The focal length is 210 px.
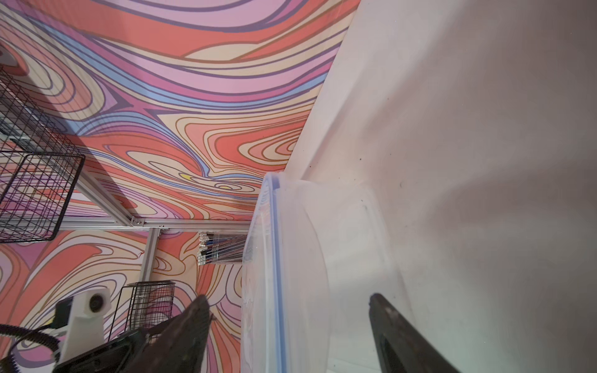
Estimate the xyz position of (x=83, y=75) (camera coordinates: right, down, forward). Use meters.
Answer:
(-0.304, -0.154, 0.309)

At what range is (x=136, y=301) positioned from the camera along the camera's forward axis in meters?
0.632

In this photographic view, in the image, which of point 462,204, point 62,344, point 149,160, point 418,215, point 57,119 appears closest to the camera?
point 462,204

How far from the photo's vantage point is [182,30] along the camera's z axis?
0.873ft

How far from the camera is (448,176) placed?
0.114 metres

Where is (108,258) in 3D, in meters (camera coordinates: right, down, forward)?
(-0.599, 0.222, 0.693)

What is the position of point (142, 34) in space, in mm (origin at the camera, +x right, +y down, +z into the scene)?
(-186, -182, 267)

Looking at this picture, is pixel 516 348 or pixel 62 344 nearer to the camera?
pixel 516 348

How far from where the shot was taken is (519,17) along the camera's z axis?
88 mm

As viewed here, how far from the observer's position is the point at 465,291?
103 millimetres

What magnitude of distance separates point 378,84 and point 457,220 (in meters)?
0.117

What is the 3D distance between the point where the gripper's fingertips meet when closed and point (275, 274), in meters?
0.027

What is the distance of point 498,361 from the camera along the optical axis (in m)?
0.089

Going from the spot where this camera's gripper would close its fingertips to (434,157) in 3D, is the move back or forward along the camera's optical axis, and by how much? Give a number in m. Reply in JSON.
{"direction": "forward", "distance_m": 0.027}

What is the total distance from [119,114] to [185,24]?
218mm

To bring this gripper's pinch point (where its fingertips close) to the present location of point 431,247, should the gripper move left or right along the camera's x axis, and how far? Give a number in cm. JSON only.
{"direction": "right", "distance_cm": 8.3}

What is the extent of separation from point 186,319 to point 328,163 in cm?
21.3

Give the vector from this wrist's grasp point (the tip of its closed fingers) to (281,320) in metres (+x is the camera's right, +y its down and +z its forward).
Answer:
(-0.004, 0.015, 0.014)

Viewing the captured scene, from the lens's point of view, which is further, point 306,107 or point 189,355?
point 306,107

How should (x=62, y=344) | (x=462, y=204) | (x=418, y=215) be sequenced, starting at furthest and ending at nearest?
(x=62, y=344) > (x=418, y=215) > (x=462, y=204)

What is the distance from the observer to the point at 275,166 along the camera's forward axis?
20.73 inches

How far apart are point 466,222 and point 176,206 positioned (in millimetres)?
751

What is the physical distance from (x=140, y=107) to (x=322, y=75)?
0.313 m

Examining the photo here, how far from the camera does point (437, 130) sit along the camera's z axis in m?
0.122

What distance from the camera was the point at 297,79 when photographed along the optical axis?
32.9cm

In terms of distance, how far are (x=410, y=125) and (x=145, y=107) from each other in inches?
16.06

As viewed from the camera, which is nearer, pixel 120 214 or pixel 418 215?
pixel 418 215
